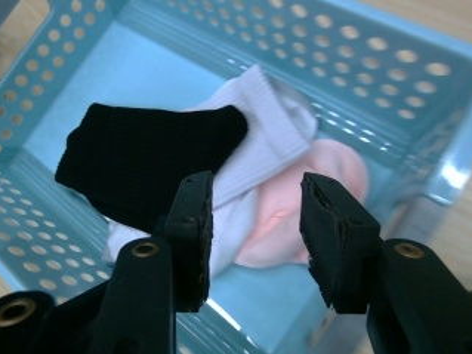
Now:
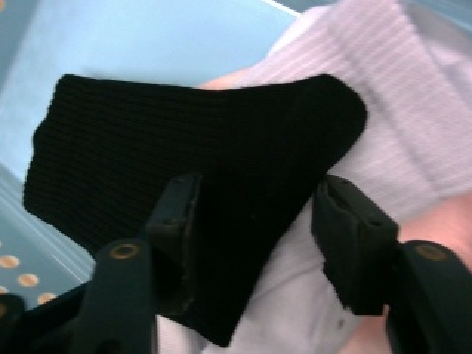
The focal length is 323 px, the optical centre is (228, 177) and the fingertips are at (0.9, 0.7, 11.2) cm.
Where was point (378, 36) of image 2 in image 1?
[255, 90]
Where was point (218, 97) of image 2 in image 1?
[179, 114]
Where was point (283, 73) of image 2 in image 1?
[214, 106]
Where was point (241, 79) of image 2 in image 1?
[194, 108]
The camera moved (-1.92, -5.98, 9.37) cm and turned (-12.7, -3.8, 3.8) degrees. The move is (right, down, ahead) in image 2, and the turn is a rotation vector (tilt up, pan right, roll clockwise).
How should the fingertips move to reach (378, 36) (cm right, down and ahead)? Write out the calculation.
Match in image 1: (255, 90)
Lens distortion: small
With the camera's turn undone = (255, 90) rotated by (12.7, 3.8, -3.8) degrees = (271, 3)
Parallax in x = 271 - 378 = -107 px
Pixels from centre = 271 - 228 = 43 px
Depth = (focal length * move right - pixels from centre * move ahead) / parallax = (323 * (-1.92) - 43 * 9.37) / (-107) = (-620.16 - 402.91) / (-107) = -1023.07 / (-107) = 9.6 cm
Right of the camera = (x - centre x) * depth / focal length = (378 - 228) * 9.6 / 323 = 4.5 cm
Down from the camera = (y - centre y) * depth / focal length = (36 - 177) * 9.6 / 323 = -4.2 cm
From the fingertips = (right, down, depth) - fingertips = (4.5, -4.2, 9.6) - (0.9, 0.7, 11.2) = (3.6, -4.9, -1.6) cm
Between the fingers? no
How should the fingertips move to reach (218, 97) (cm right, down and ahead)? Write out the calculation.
Match in image 1: (179, 114)
Lens distortion: small
With the camera's turn undone = (179, 114) rotated by (12.7, 3.8, -3.8) degrees = (191, 39)
Parallax in y = 39 - 97 = -58 px
Pixels from centre = 39 - 177 = -138 px
Depth = (focal length * move down - pixels from centre * move ahead) / parallax = (323 * (-5.98) - (-138) * 9.37) / (-58) = (-1931.54 - (-1293.06)) / (-58) = -638.48 / (-58) = 11.0 cm
Right of the camera = (x - centre x) * depth / focal length = (218 - 228) * 11.0 / 323 = -0.3 cm
Down from the camera = (y - centre y) * depth / focal length = (97 - 177) * 11.0 / 323 = -2.7 cm
From the fingertips = (right, down, depth) - fingertips = (-0.3, -2.7, 11.0) - (0.9, 0.7, 11.2) = (-1.2, -3.4, -0.2) cm
Between the fingers? no
